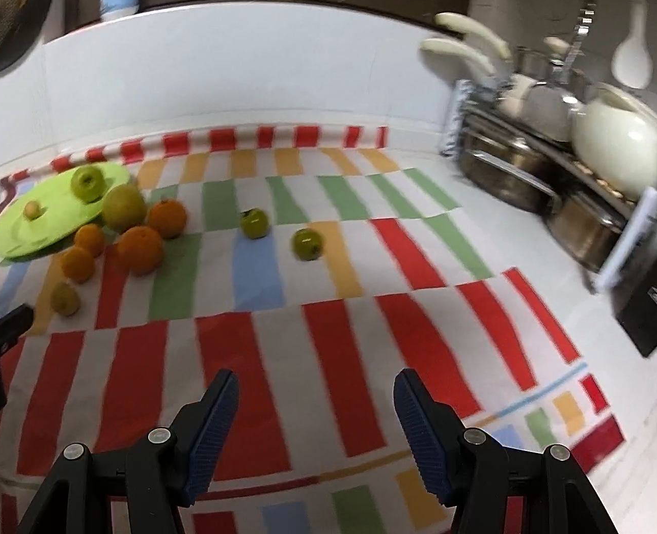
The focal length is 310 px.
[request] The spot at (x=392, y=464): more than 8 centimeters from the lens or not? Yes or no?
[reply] Yes
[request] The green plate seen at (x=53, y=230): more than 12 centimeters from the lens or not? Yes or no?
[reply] Yes
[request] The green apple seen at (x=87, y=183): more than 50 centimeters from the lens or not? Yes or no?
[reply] No
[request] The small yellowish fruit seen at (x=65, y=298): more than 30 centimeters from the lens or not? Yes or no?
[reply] No
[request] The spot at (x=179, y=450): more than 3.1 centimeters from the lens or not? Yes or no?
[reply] Yes
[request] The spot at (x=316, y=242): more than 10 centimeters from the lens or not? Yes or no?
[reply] Yes
